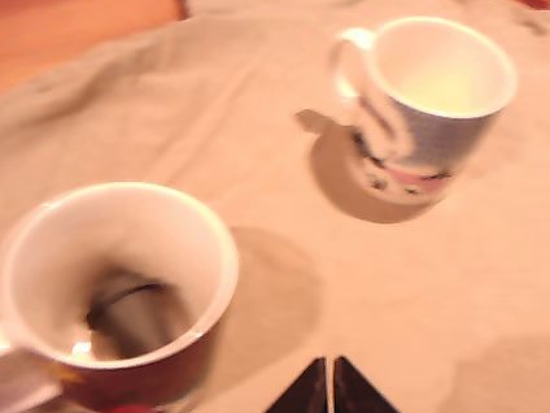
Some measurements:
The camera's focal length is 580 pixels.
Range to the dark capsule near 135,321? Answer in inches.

9.9 inches

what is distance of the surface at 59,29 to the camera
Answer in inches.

17.0 inches

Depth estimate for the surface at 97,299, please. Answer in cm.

26.1 centimetres

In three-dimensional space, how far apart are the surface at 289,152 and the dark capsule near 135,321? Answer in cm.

16.2 centimetres

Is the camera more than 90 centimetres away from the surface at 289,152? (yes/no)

no

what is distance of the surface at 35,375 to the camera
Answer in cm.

23.8 centimetres

